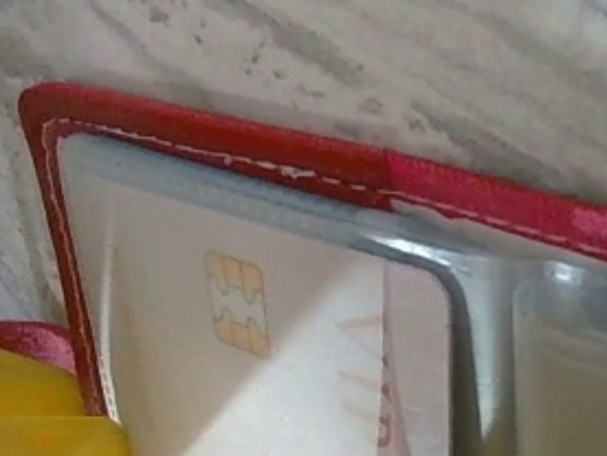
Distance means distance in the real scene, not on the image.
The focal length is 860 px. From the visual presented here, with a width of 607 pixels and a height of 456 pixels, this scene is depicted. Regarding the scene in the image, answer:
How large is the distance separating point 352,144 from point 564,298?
27 mm

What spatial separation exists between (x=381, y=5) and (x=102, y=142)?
46 mm

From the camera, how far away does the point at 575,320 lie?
0.068 metres

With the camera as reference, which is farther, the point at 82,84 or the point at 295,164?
the point at 82,84

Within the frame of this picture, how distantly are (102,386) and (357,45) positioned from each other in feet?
0.224

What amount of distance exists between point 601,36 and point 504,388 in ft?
0.103

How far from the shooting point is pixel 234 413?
0.103 m

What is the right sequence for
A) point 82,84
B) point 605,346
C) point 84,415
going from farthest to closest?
point 84,415, point 82,84, point 605,346

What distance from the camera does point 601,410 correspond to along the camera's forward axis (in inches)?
2.66

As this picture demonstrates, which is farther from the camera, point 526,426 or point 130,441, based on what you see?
point 130,441

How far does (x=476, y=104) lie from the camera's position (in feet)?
0.242

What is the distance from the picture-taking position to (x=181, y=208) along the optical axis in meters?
0.098

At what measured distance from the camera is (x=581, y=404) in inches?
2.70

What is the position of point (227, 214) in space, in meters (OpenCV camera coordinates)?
(-0.008, -0.001, 0.093)

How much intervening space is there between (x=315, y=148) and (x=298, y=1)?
0.046 ft

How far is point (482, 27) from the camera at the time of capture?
0.232ft

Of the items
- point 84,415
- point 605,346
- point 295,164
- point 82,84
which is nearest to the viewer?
point 605,346

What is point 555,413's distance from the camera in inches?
2.79

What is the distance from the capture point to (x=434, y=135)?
0.078 metres

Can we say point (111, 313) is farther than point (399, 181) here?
Yes

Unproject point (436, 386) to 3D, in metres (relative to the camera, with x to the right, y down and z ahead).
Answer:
(0.012, 0.015, 0.078)

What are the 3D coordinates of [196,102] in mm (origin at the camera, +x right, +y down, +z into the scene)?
(-12, -14, 99)
